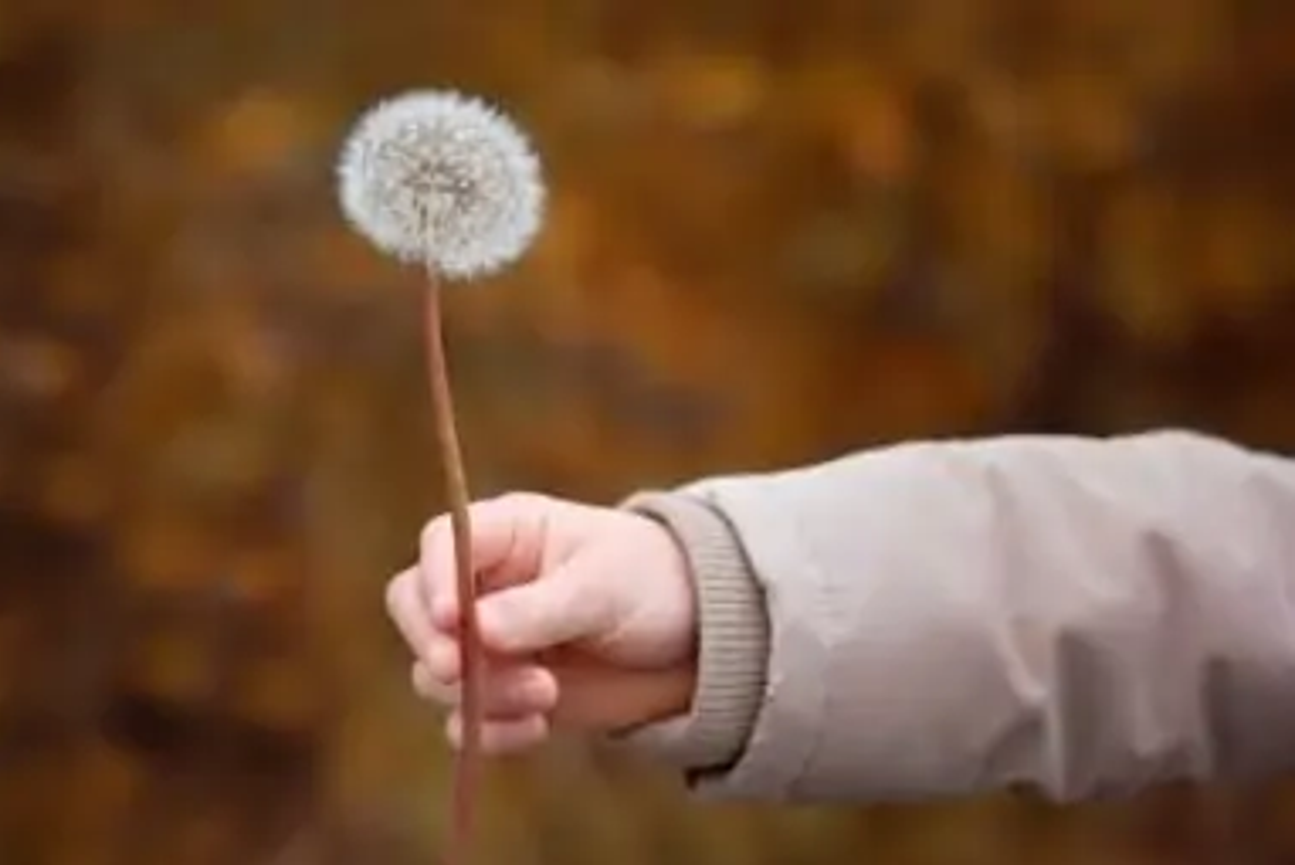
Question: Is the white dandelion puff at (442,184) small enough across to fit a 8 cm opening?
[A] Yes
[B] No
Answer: [A] Yes

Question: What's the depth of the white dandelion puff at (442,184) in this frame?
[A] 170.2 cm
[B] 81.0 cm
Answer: [B] 81.0 cm

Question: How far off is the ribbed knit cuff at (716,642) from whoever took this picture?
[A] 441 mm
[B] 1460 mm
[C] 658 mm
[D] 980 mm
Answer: [D] 980 mm

